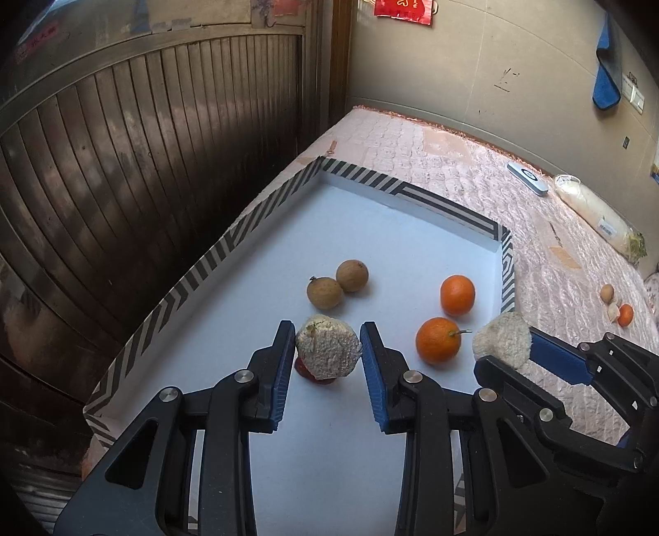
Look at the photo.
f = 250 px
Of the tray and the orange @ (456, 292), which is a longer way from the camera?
The orange.

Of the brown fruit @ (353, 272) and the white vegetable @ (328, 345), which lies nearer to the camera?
The white vegetable.

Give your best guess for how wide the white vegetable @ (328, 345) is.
About 2.8 cm.

